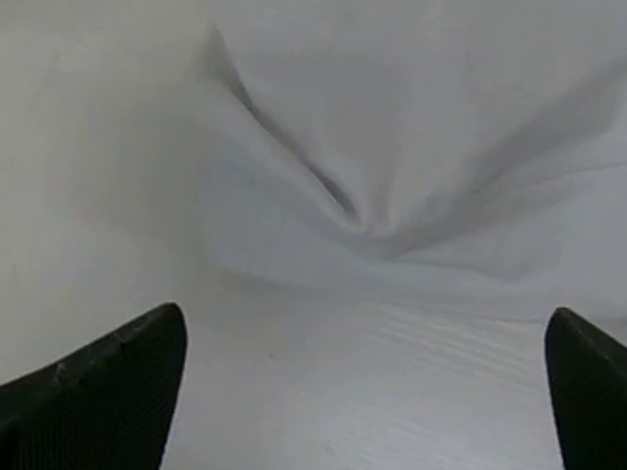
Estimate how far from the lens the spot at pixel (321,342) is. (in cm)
37.3 cm
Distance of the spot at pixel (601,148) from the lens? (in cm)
29.8 cm
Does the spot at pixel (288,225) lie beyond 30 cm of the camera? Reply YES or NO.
YES
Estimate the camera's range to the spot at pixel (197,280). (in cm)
41.4 cm
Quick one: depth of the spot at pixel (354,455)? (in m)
0.364 m
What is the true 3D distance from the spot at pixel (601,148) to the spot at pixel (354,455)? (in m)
0.188 m
